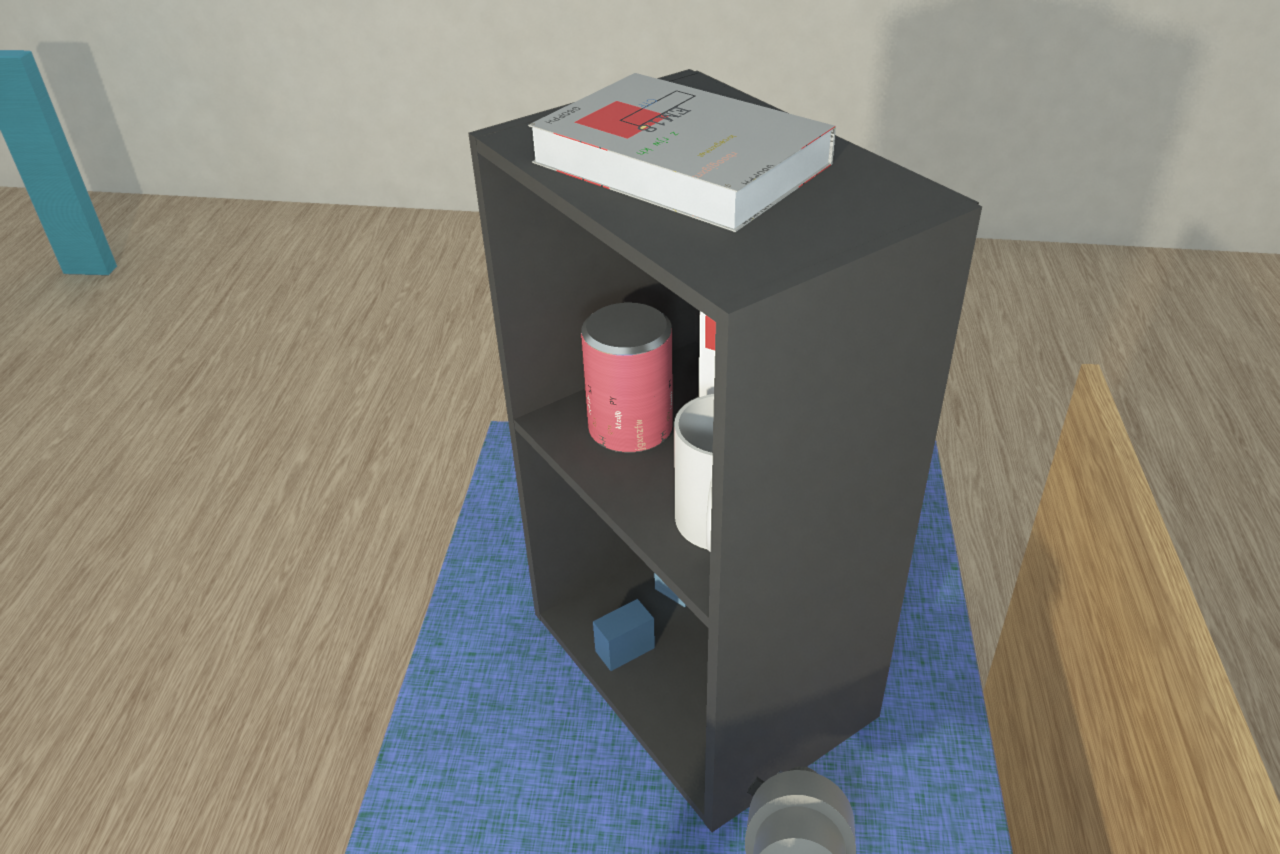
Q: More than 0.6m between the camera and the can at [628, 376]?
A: yes
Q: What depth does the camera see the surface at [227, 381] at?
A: about 2.763m
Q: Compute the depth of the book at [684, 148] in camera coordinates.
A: about 0.668m
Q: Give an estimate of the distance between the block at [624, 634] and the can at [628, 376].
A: about 0.306m
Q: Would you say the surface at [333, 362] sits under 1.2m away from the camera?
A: no
